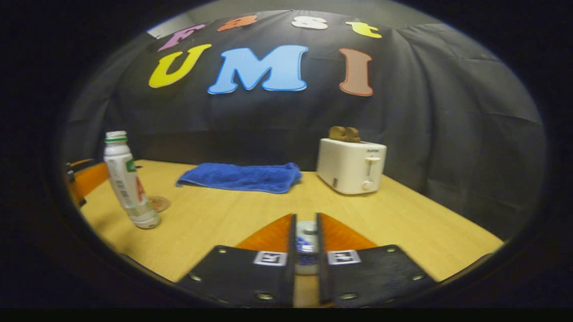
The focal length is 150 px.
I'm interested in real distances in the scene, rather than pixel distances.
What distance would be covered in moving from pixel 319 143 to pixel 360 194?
26.9cm

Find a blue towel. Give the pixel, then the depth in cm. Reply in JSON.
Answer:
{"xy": [241, 176], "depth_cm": 42.0}

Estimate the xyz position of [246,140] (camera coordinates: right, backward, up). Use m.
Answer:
(-0.151, -0.567, 0.088)

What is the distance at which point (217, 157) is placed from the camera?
1.946ft

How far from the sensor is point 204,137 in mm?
564

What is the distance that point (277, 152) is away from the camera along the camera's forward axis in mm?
580

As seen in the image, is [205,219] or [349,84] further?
[349,84]

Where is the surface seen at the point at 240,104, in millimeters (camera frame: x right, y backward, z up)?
(-174, -522, 243)

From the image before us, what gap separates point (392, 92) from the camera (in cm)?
47.7

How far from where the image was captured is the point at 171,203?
25.1cm

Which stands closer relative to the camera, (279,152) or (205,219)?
(205,219)

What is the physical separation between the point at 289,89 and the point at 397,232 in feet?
1.916

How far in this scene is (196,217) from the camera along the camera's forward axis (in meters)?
0.230

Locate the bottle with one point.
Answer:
[126,182]

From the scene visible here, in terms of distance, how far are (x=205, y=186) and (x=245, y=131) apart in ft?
0.927

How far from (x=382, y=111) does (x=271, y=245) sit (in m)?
0.668

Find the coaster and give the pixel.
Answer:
(160,203)

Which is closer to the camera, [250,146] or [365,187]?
[365,187]

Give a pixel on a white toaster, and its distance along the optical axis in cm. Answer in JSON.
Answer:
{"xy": [351, 166], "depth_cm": 35.8}

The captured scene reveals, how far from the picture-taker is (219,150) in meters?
0.583

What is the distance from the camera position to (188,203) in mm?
272

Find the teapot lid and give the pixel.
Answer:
[306, 227]
